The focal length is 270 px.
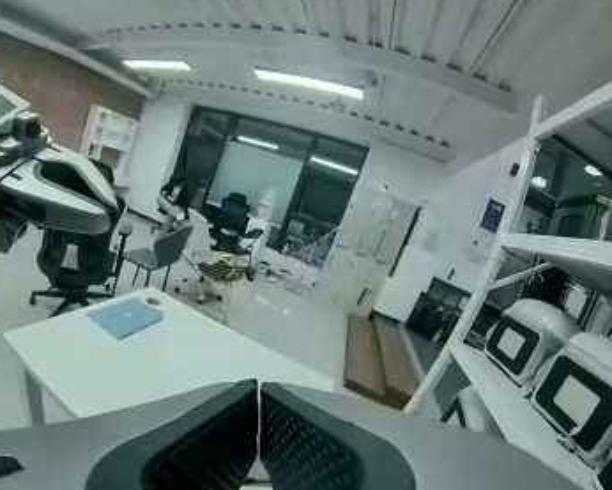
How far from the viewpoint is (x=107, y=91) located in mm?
3642

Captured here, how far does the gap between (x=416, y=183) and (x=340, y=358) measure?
286.5 centimetres

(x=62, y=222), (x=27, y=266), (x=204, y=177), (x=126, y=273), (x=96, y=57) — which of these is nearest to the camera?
(x=62, y=222)

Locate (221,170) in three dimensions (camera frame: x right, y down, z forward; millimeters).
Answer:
(-1597, -1459, 4889)

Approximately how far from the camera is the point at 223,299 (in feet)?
9.454

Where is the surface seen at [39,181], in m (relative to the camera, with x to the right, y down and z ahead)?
(-0.221, -0.058, 0.155)

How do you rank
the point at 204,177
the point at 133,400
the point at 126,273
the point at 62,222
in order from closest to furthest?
the point at 62,222
the point at 133,400
the point at 126,273
the point at 204,177

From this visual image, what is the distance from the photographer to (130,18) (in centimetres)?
226.5

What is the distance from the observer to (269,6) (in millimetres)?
1936

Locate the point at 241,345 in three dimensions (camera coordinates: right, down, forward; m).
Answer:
(-0.215, 0.349, 0.859)

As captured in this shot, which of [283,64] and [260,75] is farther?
[283,64]

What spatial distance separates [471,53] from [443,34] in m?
0.295

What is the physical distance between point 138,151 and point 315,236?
3.982 m

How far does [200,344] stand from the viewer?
76.8 centimetres

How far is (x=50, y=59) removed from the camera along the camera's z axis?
2429mm

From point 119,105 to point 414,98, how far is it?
16.536ft

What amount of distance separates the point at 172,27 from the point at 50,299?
327.0 cm

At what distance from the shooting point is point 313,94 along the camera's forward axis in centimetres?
378.2

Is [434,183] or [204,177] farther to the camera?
[204,177]

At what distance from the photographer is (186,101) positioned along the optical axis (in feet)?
14.871

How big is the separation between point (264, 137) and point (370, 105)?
204.6cm

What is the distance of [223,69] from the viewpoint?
3.568 meters

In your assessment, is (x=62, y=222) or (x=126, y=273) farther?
(x=126, y=273)
